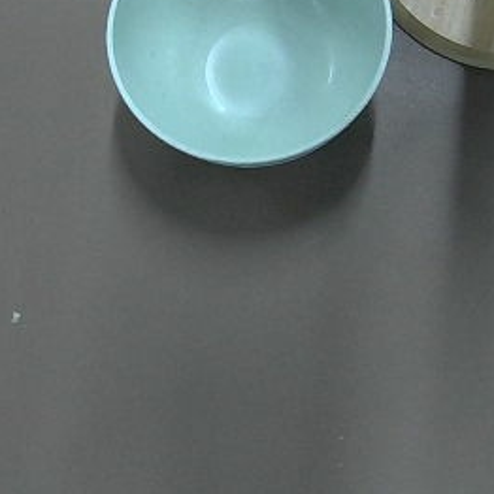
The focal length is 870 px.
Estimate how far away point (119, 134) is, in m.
0.45
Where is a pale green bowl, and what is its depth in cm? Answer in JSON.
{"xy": [249, 16], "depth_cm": 45.3}
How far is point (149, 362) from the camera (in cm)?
42.1
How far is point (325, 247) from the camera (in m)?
0.43
